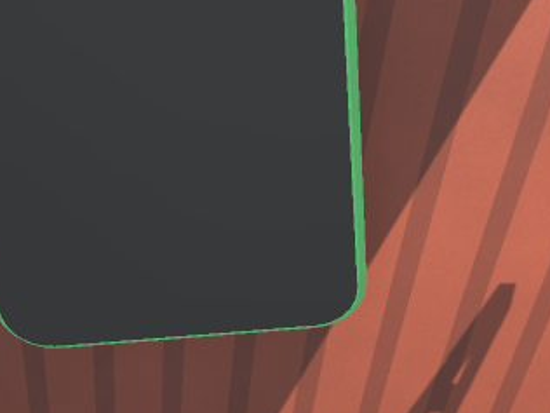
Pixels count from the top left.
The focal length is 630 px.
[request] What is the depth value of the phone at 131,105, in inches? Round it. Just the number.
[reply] 4
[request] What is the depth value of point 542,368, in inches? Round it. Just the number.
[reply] 6
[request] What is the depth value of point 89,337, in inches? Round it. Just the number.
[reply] 5
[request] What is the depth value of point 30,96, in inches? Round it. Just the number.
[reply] 4
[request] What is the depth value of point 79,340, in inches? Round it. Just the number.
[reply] 5
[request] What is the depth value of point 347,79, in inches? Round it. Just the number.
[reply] 4
